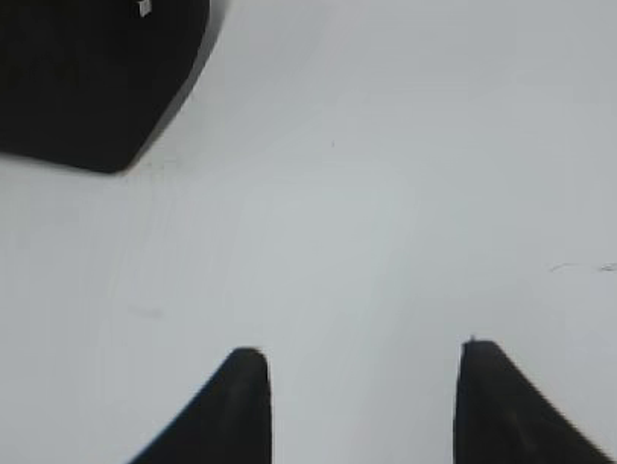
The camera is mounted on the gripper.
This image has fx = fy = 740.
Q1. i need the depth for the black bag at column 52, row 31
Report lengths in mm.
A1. 397 mm

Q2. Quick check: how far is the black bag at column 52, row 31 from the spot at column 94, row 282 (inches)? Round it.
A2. 5 in

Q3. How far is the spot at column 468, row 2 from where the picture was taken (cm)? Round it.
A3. 50 cm

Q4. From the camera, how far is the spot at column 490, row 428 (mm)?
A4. 96 mm

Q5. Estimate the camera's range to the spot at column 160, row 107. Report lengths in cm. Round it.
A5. 45 cm

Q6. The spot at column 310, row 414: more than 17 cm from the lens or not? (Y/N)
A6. Y

